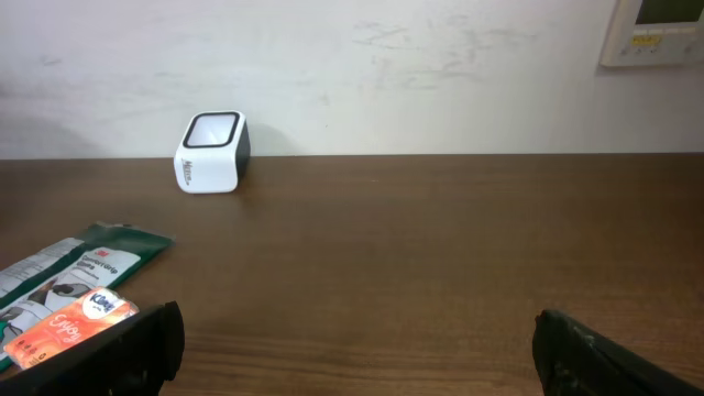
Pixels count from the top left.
- How far would the fingers have to move in a straight line to touch the packet at column 99, row 309?
a. 30 cm
b. 62 cm
- a. 30 cm
- The mint wipes pack, left or right of the fingertips, and how much?
a. 28 cm left
b. 28 cm right
- a. 28 cm left
- If the gripper moves 50 cm in the direction it points, is it still short of the mint wipes pack, or not?
a. No
b. Yes
- a. No
